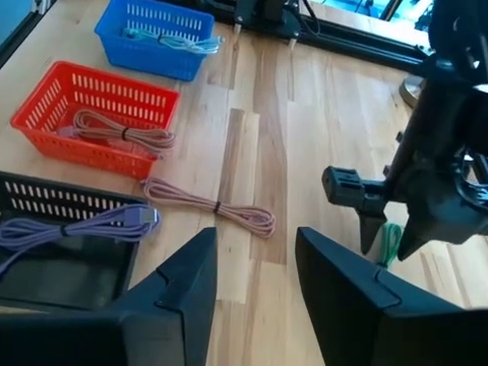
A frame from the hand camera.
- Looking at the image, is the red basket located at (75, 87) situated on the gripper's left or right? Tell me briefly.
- That's left.
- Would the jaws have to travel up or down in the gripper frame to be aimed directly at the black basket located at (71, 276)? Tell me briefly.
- You'd move down.
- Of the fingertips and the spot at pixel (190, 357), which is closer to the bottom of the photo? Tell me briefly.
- The spot at pixel (190, 357) is closer to the bottom edge than the fingertips.
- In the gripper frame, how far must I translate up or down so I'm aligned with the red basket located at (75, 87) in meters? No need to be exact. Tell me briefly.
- Just 0.02 m up.
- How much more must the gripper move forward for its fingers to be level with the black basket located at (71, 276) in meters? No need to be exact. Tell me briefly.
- 0.17 m forward.
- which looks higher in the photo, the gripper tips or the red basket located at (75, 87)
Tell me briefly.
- In the photo, the red basket located at (75, 87) appears higher than the gripper tips.
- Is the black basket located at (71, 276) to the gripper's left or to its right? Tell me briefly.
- Should be left.
